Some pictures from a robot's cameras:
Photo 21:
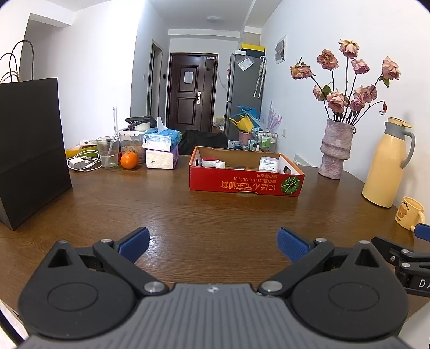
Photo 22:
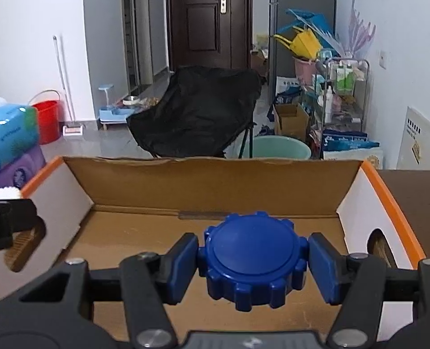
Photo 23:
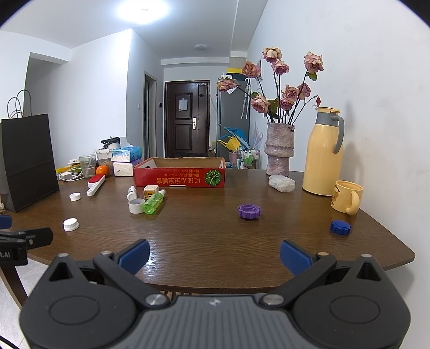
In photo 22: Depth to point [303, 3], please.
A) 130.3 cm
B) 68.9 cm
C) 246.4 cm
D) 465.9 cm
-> C) 246.4 cm
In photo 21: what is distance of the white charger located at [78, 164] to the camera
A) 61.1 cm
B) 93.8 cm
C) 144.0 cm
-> A) 61.1 cm
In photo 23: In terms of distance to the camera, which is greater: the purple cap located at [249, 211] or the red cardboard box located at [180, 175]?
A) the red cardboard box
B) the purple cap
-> A) the red cardboard box
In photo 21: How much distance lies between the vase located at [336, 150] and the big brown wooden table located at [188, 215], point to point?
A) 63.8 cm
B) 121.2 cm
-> A) 63.8 cm
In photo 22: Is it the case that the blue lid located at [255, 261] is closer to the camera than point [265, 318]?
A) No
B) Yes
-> B) Yes
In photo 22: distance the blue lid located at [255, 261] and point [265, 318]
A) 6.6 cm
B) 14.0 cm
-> B) 14.0 cm
